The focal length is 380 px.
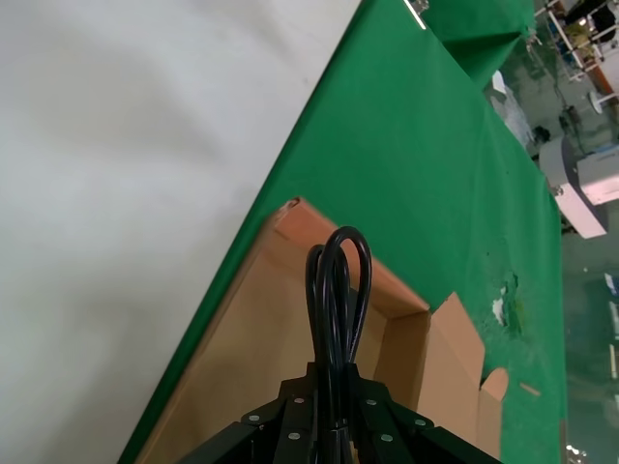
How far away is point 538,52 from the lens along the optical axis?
4215 mm

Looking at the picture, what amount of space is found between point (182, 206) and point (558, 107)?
4.855 metres

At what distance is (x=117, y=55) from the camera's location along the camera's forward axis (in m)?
0.296

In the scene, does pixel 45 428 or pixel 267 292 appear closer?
pixel 45 428

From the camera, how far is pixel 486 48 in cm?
118.0

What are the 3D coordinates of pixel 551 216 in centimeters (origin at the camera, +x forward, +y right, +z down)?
(78.9, 50.5, -3.9)

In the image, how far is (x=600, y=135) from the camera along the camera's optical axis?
463.2cm

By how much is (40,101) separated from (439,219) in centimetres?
45.7

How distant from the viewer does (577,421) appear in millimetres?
2198

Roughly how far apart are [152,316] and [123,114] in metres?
0.153

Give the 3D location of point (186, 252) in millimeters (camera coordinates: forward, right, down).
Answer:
(284, -94, 14)

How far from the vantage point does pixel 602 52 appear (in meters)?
4.384

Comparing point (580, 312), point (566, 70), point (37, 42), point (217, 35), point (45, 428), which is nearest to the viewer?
point (45, 428)

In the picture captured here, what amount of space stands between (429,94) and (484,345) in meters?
0.395

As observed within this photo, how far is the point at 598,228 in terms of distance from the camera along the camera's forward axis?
102.82 inches

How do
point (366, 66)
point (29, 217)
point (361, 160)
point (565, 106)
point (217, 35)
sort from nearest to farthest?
point (29, 217) < point (217, 35) < point (361, 160) < point (366, 66) < point (565, 106)

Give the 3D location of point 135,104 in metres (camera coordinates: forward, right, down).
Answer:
(0.293, -0.137, -0.101)

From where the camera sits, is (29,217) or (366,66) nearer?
(29,217)

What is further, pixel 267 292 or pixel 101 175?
pixel 267 292

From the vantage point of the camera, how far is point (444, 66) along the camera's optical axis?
678 mm

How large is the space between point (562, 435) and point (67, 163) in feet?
2.330

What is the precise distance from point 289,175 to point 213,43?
5.71 inches

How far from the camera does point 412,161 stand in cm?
52.4
